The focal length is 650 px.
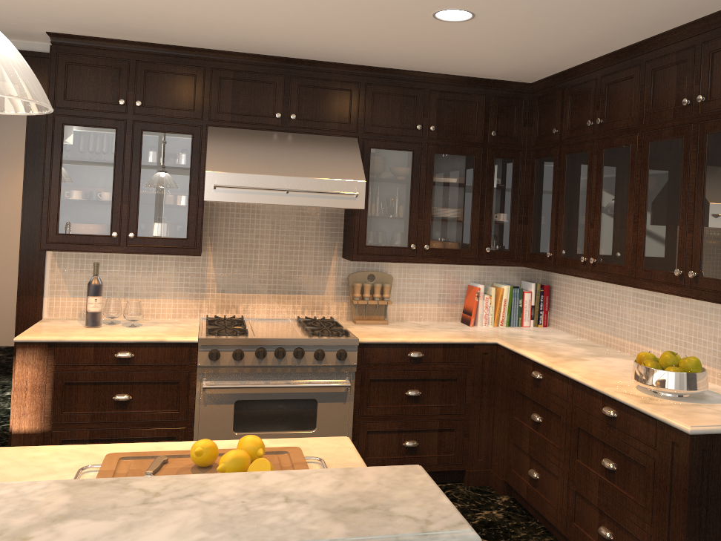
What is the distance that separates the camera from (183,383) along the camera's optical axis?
12.3 ft

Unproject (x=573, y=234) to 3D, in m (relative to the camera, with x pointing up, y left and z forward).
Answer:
(0.21, -1.26, 3.87)

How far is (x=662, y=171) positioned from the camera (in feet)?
10.2

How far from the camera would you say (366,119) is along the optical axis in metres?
4.13

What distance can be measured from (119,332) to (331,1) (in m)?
2.17

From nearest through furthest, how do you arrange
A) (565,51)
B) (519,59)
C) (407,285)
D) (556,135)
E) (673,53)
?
(673,53), (565,51), (519,59), (556,135), (407,285)

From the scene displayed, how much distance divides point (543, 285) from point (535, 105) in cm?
127

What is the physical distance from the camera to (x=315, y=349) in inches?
151

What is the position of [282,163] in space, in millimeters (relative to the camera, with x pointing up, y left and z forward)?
(630, 461, 3825)

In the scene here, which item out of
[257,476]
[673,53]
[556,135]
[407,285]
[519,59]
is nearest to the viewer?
[257,476]

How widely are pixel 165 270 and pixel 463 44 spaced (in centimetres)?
231

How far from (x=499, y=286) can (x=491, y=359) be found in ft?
2.29

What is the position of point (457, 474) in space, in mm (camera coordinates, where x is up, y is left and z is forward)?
(-1269, -607, 4225)

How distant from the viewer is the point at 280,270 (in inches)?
173

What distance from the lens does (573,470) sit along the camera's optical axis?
10.8 feet

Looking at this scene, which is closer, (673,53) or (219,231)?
(673,53)

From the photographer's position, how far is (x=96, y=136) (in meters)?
3.79

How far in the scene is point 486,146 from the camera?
4336mm

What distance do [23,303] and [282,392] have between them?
170 centimetres

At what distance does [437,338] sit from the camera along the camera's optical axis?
405 cm

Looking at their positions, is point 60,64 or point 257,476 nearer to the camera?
point 257,476

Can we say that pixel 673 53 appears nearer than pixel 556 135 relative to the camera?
Yes

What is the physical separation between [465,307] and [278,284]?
1.32m
